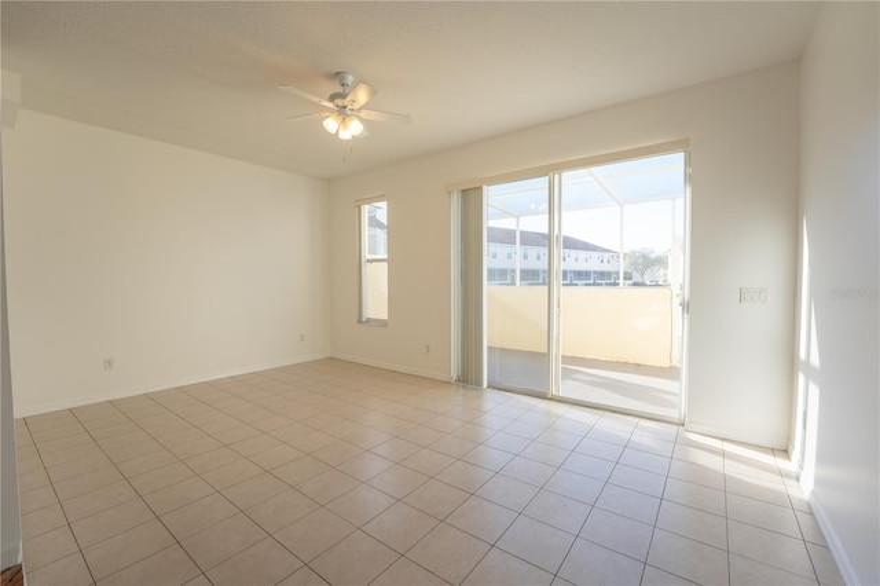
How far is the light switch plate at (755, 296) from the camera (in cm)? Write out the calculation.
Edge pixels: (738, 295), (767, 296)
True span ≈ 21.6 cm
Apparent span = √((767 - 738)² + (296 - 295)²) = 29 px
Focal length ≈ 380 px
Distance = focal length × true span / apparent span = 380 × 21.6 / 29 = 283.0 cm
